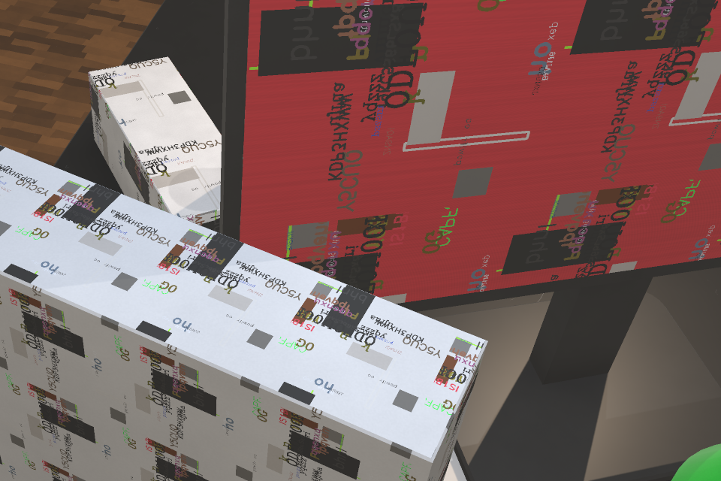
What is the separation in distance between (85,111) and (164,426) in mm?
2137

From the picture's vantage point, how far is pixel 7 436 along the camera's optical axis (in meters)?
0.389

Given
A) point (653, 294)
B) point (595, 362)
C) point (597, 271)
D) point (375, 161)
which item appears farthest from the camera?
point (653, 294)

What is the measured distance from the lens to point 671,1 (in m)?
0.475

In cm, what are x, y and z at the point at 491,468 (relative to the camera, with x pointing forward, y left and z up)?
(65.3, -8.9, -15.4)

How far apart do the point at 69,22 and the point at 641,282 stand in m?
2.284

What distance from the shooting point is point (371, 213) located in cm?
51.9

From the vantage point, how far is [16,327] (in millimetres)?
334

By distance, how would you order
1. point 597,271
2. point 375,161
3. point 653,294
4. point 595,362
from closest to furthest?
point 375,161 → point 597,271 → point 595,362 → point 653,294

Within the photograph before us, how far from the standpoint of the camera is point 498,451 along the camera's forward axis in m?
0.664

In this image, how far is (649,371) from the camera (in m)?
0.733

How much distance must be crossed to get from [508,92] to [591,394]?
0.307 m

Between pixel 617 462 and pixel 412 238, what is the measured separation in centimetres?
25.0

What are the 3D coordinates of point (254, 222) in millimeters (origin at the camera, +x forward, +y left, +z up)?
(498, 55, 9)

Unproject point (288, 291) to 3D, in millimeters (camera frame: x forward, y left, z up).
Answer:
(325, 24, -17)

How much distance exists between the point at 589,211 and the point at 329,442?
0.319 meters

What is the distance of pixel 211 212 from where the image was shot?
712 mm

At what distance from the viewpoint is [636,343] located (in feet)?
2.469

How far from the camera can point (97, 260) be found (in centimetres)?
32.5

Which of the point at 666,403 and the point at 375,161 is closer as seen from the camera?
the point at 375,161

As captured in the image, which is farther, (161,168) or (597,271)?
(161,168)

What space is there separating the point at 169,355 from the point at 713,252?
445mm

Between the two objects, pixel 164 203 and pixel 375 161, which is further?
pixel 164 203
